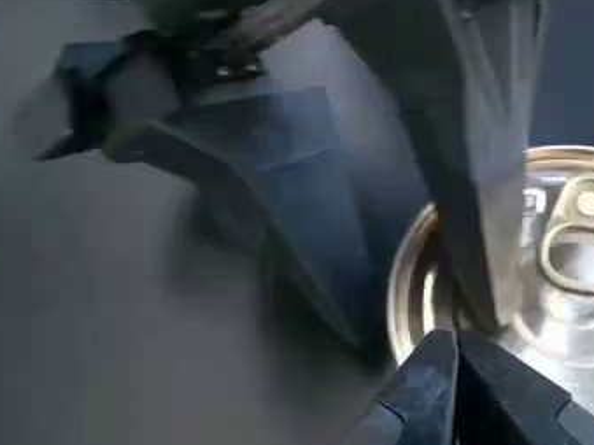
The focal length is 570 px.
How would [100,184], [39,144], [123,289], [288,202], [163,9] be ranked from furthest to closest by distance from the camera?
[100,184], [123,289], [39,144], [288,202], [163,9]

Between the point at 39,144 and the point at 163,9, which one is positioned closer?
the point at 163,9

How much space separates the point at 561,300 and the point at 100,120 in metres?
0.123

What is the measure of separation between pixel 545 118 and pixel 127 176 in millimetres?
158

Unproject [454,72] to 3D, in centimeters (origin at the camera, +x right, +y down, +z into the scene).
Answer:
(2.9, -2.8, 10.3)

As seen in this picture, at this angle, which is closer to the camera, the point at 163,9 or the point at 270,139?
the point at 163,9

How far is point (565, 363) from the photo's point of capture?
111mm

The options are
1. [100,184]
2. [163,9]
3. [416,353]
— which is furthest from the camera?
[100,184]

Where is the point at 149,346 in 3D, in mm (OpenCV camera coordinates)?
(-45, 39, 187)

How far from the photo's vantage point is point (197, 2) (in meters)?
0.120

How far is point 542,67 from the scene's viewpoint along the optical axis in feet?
0.695

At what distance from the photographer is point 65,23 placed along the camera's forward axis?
0.291 meters

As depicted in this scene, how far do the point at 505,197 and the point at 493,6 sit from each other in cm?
3.9

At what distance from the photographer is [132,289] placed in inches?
7.89

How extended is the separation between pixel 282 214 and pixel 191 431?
2.82 inches

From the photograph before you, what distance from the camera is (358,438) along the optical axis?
0.207 ft

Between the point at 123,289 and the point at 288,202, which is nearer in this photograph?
the point at 288,202

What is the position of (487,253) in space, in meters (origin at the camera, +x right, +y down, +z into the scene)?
(0.041, 0.007, 0.118)

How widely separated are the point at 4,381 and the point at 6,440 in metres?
0.019

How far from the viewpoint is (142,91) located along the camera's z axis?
14.1 cm

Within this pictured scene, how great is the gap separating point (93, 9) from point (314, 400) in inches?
8.71

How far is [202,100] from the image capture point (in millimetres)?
144

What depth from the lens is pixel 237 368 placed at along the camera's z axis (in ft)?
0.574
